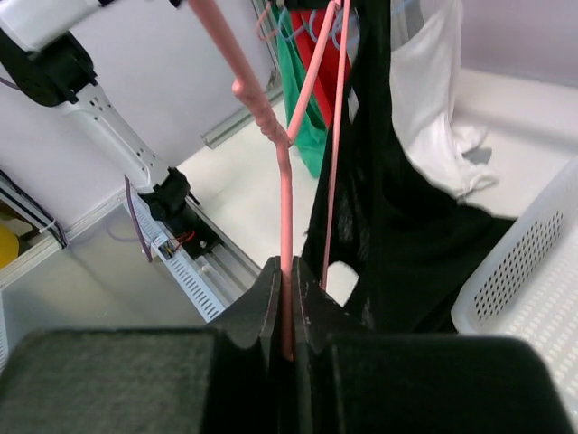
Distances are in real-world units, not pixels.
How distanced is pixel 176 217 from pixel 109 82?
1.226 feet

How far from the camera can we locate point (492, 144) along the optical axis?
2.208ft

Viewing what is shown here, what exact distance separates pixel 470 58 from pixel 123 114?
0.87 metres

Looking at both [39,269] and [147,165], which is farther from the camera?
[39,269]

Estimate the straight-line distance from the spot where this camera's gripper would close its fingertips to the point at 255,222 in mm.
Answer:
581

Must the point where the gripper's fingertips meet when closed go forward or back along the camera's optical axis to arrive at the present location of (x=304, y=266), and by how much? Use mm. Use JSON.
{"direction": "back", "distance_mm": 21}

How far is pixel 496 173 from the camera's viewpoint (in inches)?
24.65

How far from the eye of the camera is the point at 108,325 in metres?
0.66

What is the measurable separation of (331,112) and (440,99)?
203mm

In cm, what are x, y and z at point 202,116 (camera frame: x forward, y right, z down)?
(98.1, -24.4, -29.4)

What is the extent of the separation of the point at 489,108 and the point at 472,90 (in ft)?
0.27

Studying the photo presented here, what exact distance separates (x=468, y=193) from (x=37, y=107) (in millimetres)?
883

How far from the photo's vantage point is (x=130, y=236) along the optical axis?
0.82m

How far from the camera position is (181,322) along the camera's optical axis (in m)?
0.62

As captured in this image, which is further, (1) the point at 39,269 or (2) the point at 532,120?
(1) the point at 39,269

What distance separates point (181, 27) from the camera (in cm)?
83.6

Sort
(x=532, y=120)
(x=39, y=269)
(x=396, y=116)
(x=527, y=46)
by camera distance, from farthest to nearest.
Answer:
(x=39, y=269)
(x=527, y=46)
(x=532, y=120)
(x=396, y=116)

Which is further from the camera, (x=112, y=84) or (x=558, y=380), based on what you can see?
(x=112, y=84)

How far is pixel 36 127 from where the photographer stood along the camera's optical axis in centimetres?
76.1

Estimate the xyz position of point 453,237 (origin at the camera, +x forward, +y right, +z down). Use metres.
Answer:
(0.518, 0.242, 0.023)

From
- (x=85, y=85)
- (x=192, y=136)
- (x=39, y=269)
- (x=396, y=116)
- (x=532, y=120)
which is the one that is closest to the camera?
(x=85, y=85)

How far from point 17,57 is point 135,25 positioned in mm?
390

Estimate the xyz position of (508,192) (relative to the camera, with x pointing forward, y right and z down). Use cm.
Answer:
(59.3, 37.0, -5.0)

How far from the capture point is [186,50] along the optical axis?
0.87 m

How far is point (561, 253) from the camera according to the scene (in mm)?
497

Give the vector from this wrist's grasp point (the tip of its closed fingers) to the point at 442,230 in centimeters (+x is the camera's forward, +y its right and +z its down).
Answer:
(38.1, 23.1, -0.5)

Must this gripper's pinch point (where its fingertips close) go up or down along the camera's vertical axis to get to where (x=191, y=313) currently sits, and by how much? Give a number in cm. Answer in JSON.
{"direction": "down", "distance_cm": 14.5}
